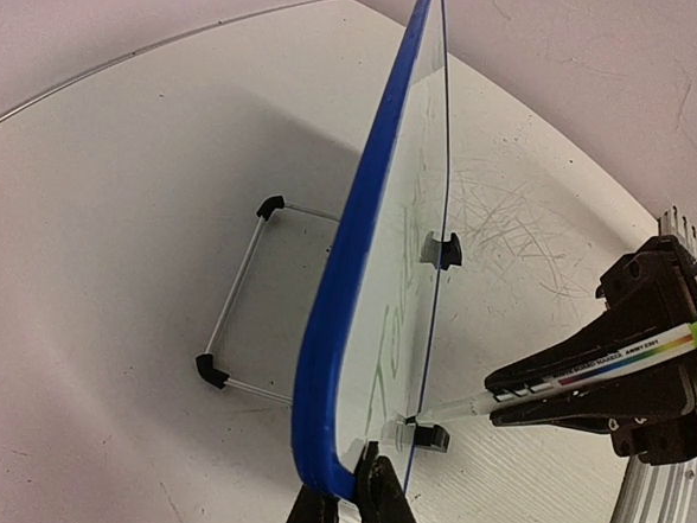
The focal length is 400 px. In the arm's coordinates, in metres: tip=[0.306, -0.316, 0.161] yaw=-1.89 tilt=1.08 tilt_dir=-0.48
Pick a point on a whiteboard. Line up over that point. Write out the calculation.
Whiteboard: pixel (340, 286)
Going straight down, the gripper lands at: (281, 495)
Gap right in the picture ≈ -0.017 m (measured parallel to the ground, though from here the point appears right of the landing spot)
Gap up in the picture ≈ 0.022 m
Picture right, in the arm's axes = (cos(yaw), sin(yaw)) = (cos(-1.89), sin(-1.89)) = (-0.314, -0.949)
Picture up, in the arm's axes = (-sin(yaw), cos(yaw)) = (0.949, -0.314)
Move = gap right × picture right + gap up × picture up = -0.017 × (-0.314, -0.949) + 0.022 × (0.949, -0.314) = (0.026, 0.009) m
New position = tip + move = (0.306, -0.316) + (0.026, 0.009) = (0.332, -0.307) m
Length of the move = √(0.026² + 0.009²) = 0.028 m
Lined up to begin with (within 0.02 m)? 0.028 ≥ 0.02, so no
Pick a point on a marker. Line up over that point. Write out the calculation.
Marker: pixel (577, 375)
Going straight down, the gripper lands at: (281, 495)
Gap right in the picture ≈ 0.090 m
Gap up in the picture ≈ 0.032 m
Picture right, in the arm's axes = (cos(yaw), sin(yaw)) = (cos(-1.89), sin(-1.89)) = (-0.314, -0.949)
Picture up, in the arm's axes = (-sin(yaw), cos(yaw)) = (0.949, -0.314)
Move = gap right × picture right + gap up × picture up = 0.090 × (-0.314, -0.949) + 0.032 × (0.949, -0.314) = (0.002, -0.095) m
New position = tip + move = (0.306, -0.316) + (0.002, -0.095) = (0.308, -0.411) m
Length of the move = √(0.002² + (-0.095)²) = 0.095 m
Lined up to begin with (within 0.02 m)? 0.095 ≥ 0.02, so no
